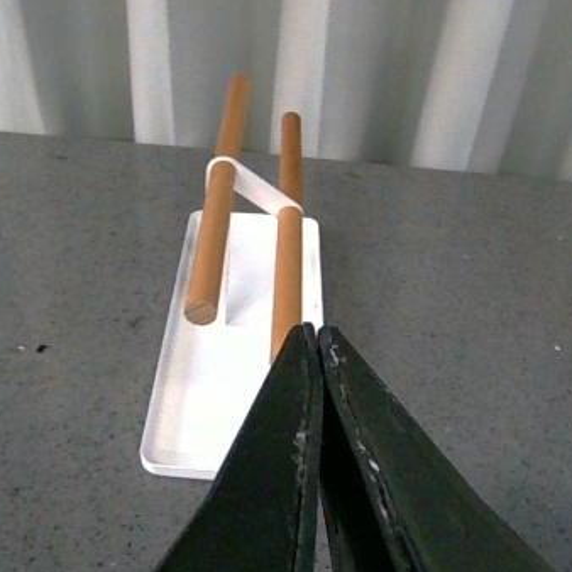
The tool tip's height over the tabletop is 10.3 inches.
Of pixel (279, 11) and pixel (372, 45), pixel (279, 11) is higher.
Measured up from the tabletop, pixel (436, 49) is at 4.6 inches.
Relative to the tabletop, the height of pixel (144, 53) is 3.9 inches.
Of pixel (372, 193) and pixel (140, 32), pixel (140, 32) is higher.
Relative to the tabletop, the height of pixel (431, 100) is 2.7 inches.
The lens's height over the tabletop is 13.2 inches.
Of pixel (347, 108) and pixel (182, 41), pixel (347, 108) is lower.
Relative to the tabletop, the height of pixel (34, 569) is 0.0 inches.
